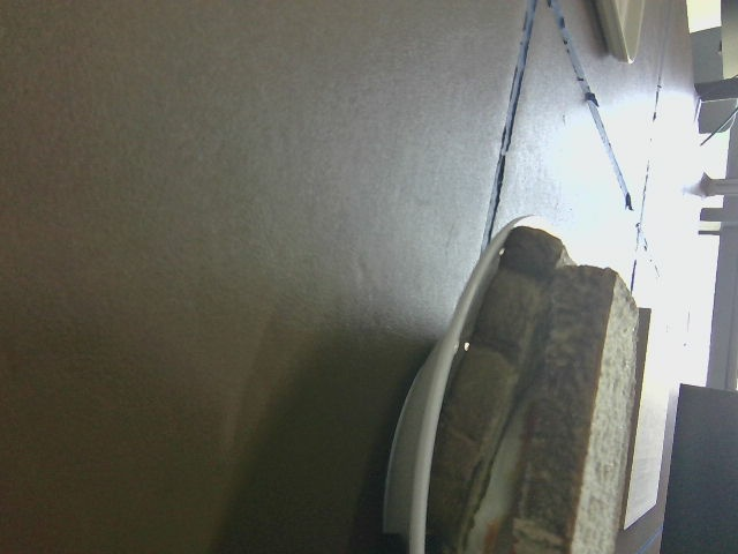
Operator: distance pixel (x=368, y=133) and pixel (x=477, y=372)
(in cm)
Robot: 7.9
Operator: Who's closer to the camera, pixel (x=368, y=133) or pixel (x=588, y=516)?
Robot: pixel (x=588, y=516)
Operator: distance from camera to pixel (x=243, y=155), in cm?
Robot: 12.4
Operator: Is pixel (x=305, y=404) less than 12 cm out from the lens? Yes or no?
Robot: No
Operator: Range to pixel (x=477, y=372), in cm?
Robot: 16.0
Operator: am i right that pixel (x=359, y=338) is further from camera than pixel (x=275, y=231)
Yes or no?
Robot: Yes
